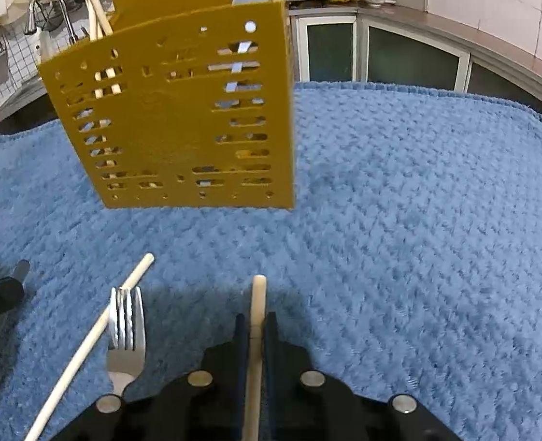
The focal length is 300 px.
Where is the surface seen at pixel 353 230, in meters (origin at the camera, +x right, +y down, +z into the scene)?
(0.051, 0.006, 0.181)

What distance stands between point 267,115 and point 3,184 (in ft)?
1.233

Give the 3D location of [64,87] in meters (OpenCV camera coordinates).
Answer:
(-0.125, -0.086, 0.138)

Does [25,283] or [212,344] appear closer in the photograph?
[212,344]

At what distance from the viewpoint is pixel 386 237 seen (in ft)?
0.576

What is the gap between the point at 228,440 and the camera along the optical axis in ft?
0.190

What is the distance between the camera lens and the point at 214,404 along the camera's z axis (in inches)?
2.55

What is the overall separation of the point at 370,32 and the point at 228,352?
1333mm

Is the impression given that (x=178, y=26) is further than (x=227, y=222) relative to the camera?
No

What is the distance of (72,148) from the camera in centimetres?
30.0

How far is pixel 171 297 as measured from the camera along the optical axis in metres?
0.157

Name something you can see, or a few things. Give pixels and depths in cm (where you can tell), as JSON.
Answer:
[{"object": "slotted yellow utensil holder", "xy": [176, 120], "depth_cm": 15.7}, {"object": "blue waffle-weave towel", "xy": [422, 241], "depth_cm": 17.2}, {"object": "round wooden chopstick", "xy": [257, 299]}, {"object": "steel fork", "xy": [128, 342], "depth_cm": 13.7}]

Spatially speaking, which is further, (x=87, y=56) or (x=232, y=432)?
(x=87, y=56)

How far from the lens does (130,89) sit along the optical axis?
14.2cm

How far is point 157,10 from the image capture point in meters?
0.166

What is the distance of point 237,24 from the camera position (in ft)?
0.382

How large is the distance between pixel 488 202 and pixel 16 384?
1.192 feet

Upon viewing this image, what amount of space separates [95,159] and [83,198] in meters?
0.068
